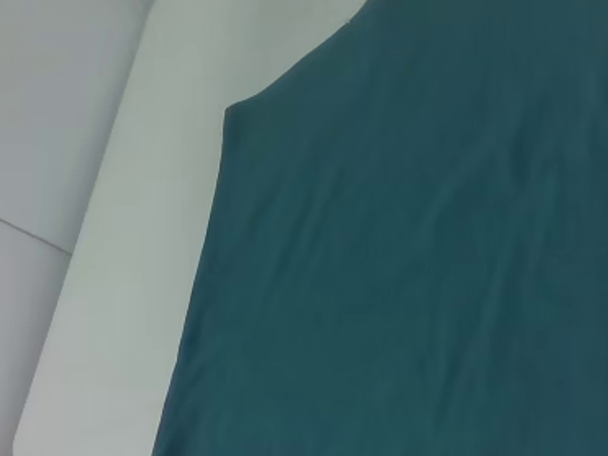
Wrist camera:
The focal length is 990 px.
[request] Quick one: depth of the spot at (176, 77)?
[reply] ~102.3 centimeters
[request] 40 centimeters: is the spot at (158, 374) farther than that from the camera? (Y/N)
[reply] Y
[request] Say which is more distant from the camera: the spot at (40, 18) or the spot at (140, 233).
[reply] the spot at (40, 18)
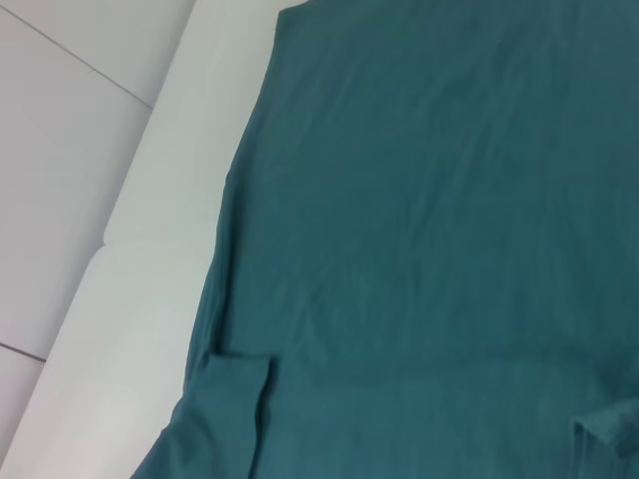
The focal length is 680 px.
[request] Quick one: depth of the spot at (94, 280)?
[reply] ~85.7 centimeters
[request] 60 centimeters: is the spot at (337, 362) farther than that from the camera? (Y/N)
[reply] N
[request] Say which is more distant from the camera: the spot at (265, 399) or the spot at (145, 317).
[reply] the spot at (145, 317)
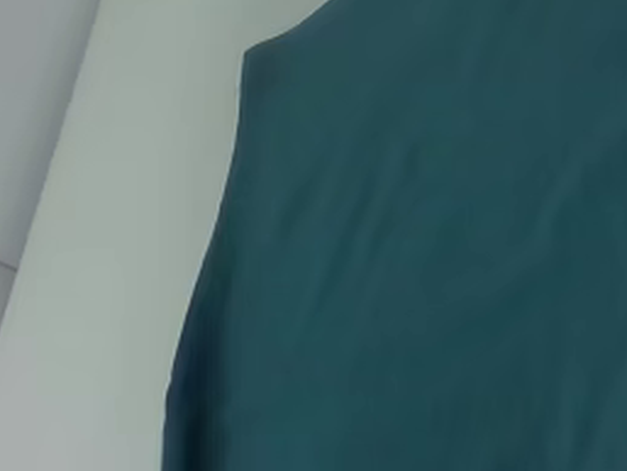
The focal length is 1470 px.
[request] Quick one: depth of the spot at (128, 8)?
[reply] ~110.9 centimeters
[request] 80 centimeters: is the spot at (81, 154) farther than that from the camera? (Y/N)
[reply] Y
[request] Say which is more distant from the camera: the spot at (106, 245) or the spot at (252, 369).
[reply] the spot at (106, 245)
